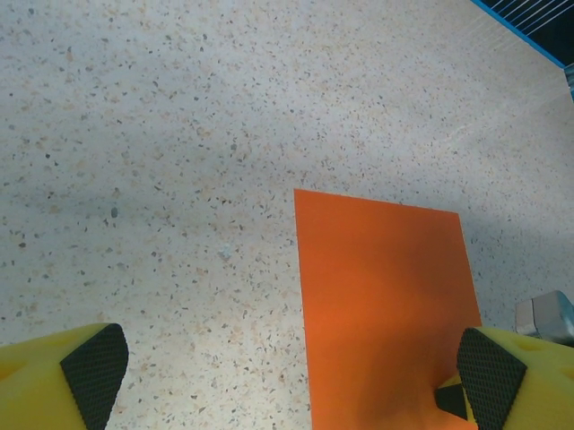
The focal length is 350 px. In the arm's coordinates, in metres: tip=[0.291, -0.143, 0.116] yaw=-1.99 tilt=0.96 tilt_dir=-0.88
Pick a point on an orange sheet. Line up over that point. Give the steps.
Orange sheet: pixel (389, 300)
Going straight down, the gripper lands at: (180, 341)
Error right in the picture ~ 0.153 m
Error up in the picture ~ 0.030 m
Picture right, in the arm's axes = (cos(yaw), sin(yaw)) = (cos(-1.99), sin(-1.99)) = (-0.407, -0.913)
Picture up, in the arm's axes = (-sin(yaw), cos(yaw)) = (0.913, -0.407)
Move = error right * picture right + error up * picture up = 0.153 * (-0.407, -0.913) + 0.030 * (0.913, -0.407) = (-0.035, -0.152) m
Goal = tip + move = (0.291, -0.143) + (-0.035, -0.152) = (0.256, -0.295) m
Length of the move = sqrt((-0.035)**2 + (-0.152)**2) = 0.156 m
Lined up before the move (within 0.02 m)? 0.156 >= 0.02, so no
